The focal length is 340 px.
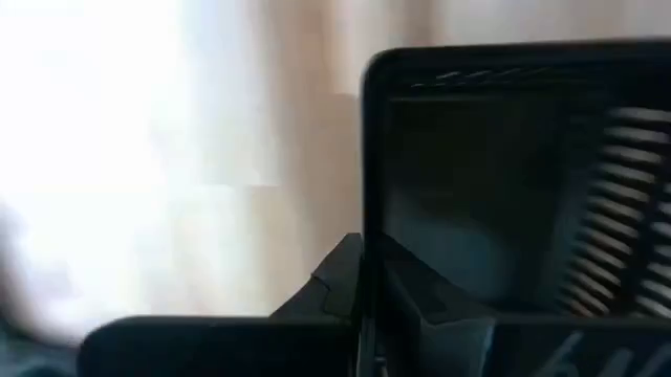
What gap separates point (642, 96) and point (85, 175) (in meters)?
0.309

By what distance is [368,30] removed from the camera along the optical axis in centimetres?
14.5

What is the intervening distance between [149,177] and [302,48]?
5.16 inches

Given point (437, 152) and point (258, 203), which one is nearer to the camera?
point (437, 152)

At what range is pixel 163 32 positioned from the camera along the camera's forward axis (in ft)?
0.573

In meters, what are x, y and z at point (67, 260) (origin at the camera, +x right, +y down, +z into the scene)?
(-0.221, 0.057, 0.274)

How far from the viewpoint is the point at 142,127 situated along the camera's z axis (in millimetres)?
201

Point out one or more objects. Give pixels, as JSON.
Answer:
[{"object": "black mesh-sided plastic basket", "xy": [514, 178]}]

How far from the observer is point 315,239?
0.629 ft

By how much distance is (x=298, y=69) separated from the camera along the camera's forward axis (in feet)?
0.526

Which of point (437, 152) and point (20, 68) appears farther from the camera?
point (20, 68)

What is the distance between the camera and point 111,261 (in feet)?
0.843

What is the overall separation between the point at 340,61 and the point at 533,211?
112 mm

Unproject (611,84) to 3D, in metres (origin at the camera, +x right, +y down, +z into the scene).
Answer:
(0.106, -0.042, 0.130)

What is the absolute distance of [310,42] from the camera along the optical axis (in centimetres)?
15.4

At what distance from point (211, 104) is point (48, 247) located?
0.710 ft

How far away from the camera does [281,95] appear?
167 mm

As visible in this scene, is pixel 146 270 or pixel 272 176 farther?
pixel 146 270
